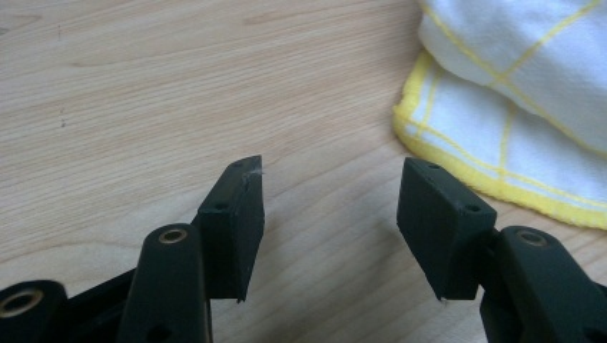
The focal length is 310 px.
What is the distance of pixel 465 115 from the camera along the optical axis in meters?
0.136

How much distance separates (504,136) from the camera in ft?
0.428

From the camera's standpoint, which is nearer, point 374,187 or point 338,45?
point 374,187

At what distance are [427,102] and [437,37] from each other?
2.6 centimetres

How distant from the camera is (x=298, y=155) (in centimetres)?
12.9

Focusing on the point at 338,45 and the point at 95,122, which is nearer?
the point at 95,122

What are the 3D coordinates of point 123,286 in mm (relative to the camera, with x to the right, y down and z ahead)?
(-36, 23, 62)

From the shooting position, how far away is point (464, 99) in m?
0.141

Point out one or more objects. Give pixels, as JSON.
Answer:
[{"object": "cloth", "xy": [516, 107]}]

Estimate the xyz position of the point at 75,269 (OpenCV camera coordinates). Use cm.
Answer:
(-8.0, 3.4, 10.7)

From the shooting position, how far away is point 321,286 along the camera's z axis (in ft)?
0.337

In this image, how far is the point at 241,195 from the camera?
0.252ft

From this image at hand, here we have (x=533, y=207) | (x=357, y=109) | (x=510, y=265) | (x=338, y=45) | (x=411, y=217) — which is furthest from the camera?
(x=338, y=45)

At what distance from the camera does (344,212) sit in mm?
116

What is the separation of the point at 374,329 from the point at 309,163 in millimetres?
64

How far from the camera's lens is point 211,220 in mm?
70

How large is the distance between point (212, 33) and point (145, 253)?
14.2 centimetres
